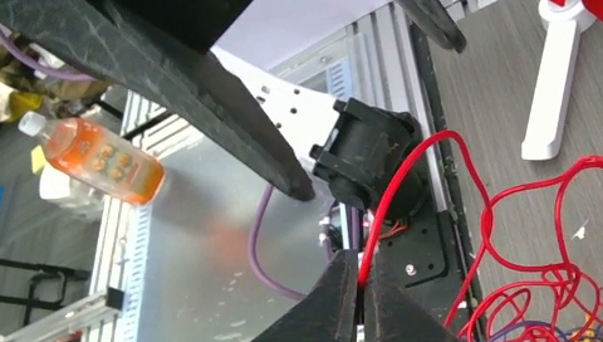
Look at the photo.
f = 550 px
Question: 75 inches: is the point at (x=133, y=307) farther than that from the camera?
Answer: no

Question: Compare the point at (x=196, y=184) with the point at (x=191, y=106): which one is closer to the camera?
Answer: point at (x=191, y=106)

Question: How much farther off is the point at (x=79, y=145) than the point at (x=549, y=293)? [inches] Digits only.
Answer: 14.2

